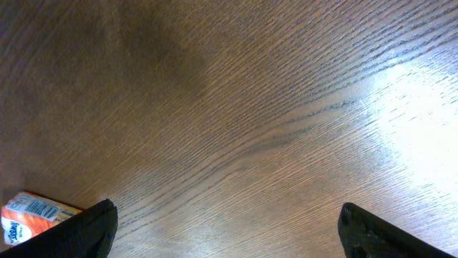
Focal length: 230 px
(1) how much do we translate the arm in the plane at right angles to the fingers to target the small crinkled packet at (32,213)
Measure in inches.
Solution: left 7.3 and down 3.7
(2) How far in front of the end effector tip, along its axis, is the small crinkled packet at (32,213) in inches? Just the number.
Solution: 3.6
